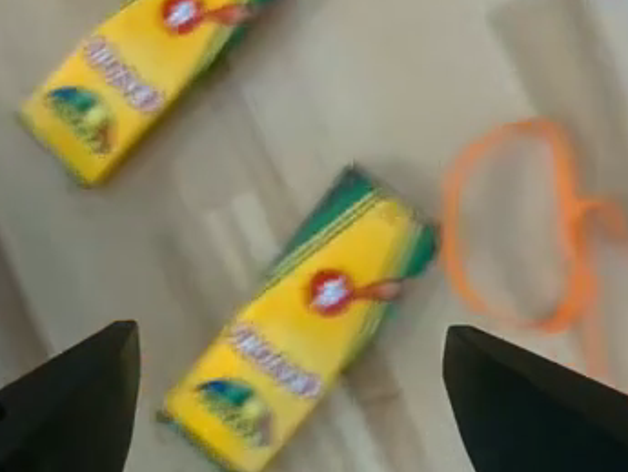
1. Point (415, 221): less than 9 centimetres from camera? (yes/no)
No
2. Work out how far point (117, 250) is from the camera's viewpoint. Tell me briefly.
Approximately 19.7 centimetres.
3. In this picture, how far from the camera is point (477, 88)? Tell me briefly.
20.3 centimetres or so.
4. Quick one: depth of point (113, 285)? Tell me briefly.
Maybe 19.7 centimetres.
